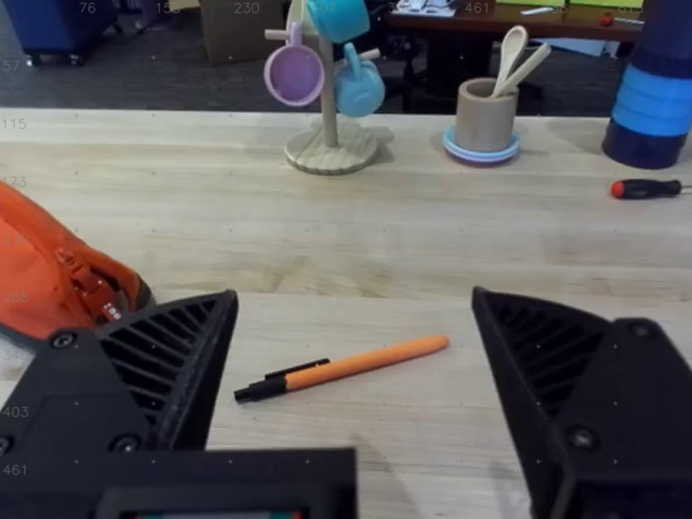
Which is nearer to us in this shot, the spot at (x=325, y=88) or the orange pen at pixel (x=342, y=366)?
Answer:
the orange pen at pixel (x=342, y=366)
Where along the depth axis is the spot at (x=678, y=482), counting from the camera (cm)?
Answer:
10 cm
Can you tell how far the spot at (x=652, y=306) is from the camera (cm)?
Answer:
39 cm
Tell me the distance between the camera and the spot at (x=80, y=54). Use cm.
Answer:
322 cm
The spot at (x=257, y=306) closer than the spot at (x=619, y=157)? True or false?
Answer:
true
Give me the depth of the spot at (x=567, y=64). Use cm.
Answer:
299 cm
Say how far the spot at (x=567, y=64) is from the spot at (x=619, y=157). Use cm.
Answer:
283 cm
